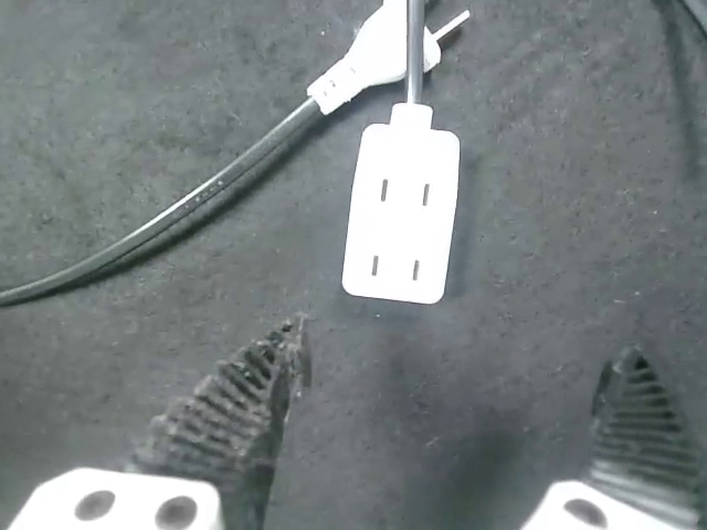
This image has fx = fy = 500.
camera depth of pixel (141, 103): 164 millimeters.
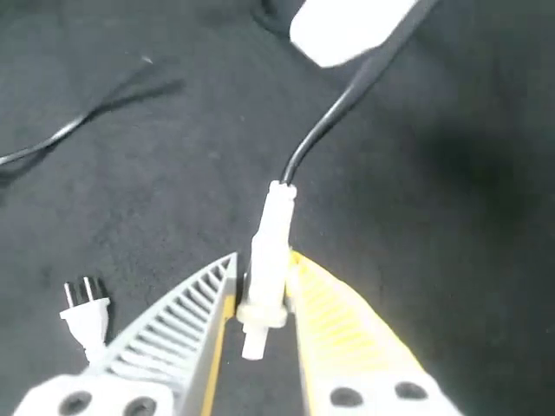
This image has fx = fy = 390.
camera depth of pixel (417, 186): 207 millimeters.
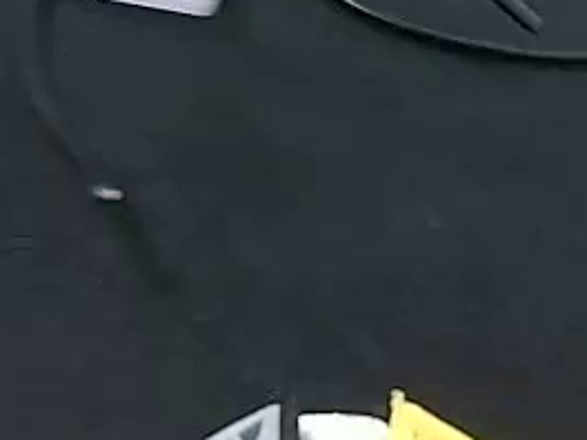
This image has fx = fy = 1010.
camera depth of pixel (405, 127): 312 millimeters.
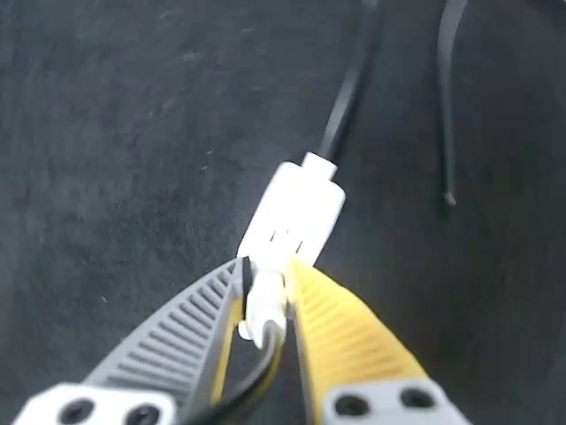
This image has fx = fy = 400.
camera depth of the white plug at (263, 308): 115 millimeters.
